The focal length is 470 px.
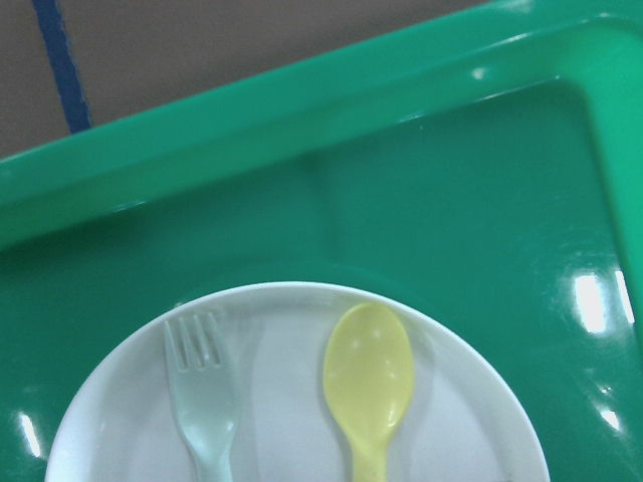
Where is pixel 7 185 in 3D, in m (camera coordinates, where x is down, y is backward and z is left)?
(-0.018, -0.145, 0.098)

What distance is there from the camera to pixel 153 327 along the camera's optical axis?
0.522 ft

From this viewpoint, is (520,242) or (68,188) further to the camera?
(520,242)

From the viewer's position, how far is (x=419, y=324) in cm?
16.1

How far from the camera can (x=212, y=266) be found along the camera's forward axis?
7.03 inches

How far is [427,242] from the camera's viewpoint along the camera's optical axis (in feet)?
0.577

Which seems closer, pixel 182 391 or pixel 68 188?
pixel 68 188

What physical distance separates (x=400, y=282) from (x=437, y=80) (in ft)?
0.244

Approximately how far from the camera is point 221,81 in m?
0.172

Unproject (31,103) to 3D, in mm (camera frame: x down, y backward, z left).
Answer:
(-53, -175, 109)

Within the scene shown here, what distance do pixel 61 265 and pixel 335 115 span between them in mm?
118

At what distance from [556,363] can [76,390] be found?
18.8 cm

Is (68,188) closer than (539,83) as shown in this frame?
Yes

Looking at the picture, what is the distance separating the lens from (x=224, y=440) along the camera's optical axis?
175 millimetres

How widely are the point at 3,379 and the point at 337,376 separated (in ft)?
0.437

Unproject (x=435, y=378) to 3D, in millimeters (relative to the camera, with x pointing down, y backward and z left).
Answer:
(49, -170, -41)

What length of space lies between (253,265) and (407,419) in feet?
0.266

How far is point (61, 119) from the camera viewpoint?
175 millimetres

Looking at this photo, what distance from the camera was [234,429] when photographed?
0.578ft

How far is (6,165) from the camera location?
14.4cm

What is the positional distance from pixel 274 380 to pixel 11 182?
110 millimetres
